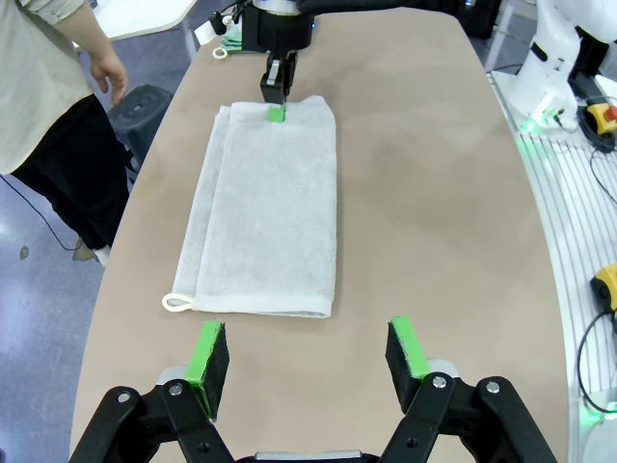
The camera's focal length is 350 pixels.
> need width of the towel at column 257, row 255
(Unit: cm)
About 19 cm
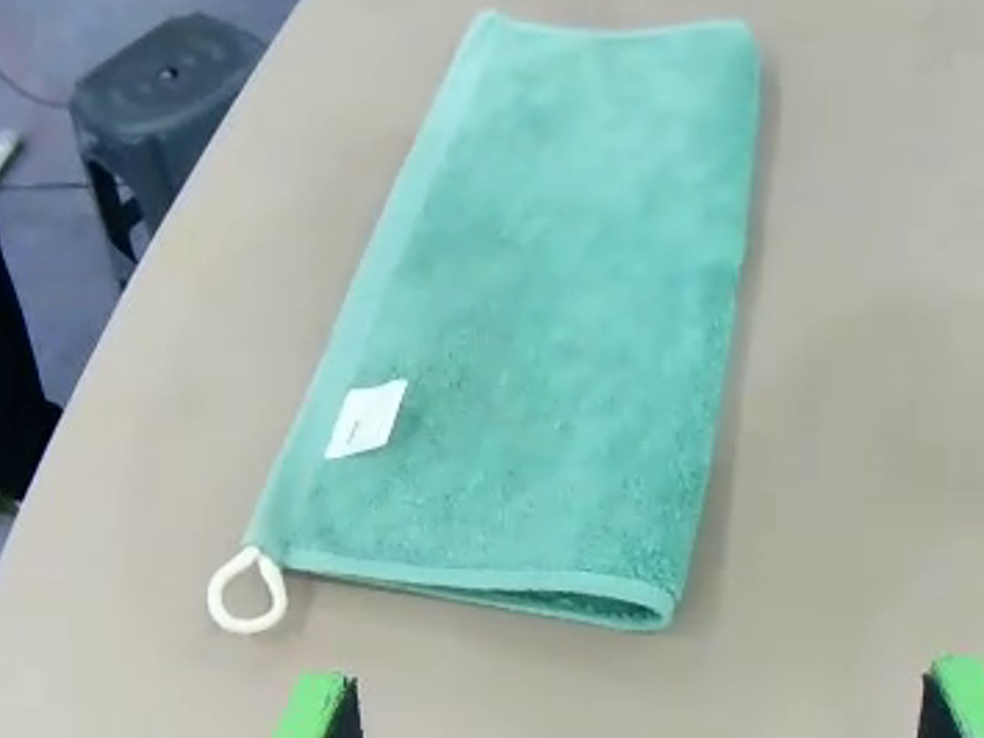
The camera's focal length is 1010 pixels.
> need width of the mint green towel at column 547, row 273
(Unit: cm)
About 17 cm
